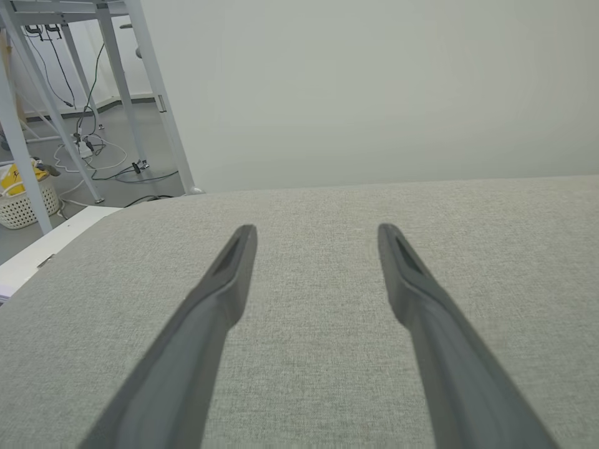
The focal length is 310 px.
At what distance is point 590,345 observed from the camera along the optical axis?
19.2cm

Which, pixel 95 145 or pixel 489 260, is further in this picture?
pixel 95 145

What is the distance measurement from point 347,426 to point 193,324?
0.498ft

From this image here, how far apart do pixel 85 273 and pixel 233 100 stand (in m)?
0.413

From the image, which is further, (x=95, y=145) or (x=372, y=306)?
(x=95, y=145)

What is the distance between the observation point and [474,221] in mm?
314

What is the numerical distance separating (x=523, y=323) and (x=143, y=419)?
0.806 ft

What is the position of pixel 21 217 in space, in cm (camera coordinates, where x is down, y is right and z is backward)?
(-2.5, -108.8, -116.5)

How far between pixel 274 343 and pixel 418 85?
51.2 centimetres

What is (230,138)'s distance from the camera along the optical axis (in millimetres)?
642

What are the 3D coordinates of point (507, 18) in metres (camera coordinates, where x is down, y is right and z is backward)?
(-0.331, 0.334, -0.455)

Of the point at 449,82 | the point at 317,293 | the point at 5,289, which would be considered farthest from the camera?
the point at 5,289

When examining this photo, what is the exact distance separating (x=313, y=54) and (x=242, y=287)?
1.781 ft

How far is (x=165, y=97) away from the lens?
0.607m

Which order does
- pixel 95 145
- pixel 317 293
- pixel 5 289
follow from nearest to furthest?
pixel 317 293
pixel 5 289
pixel 95 145

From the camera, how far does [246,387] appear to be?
20.0cm

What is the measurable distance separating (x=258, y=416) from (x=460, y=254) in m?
0.211

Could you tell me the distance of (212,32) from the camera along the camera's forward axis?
52.2 centimetres

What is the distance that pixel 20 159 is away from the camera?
34.04 inches

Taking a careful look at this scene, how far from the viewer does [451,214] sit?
0.329m

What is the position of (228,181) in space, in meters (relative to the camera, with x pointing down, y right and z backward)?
(-0.102, -0.167, -0.708)

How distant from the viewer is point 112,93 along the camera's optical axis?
2642 millimetres

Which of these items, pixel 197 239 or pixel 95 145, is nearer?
pixel 197 239
